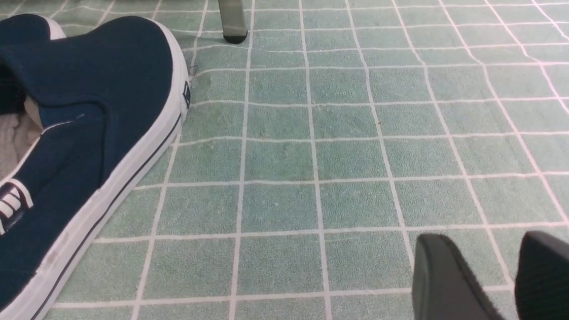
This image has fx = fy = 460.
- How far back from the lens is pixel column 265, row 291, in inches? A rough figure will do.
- approximately 9 in
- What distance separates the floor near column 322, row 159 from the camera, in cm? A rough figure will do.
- approximately 31 cm
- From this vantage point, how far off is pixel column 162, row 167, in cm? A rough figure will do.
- approximately 30 cm
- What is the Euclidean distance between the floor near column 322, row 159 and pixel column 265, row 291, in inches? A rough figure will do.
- approximately 4 in
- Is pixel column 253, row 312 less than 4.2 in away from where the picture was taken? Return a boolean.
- false
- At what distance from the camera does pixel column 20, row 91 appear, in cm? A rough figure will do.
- approximately 28 cm
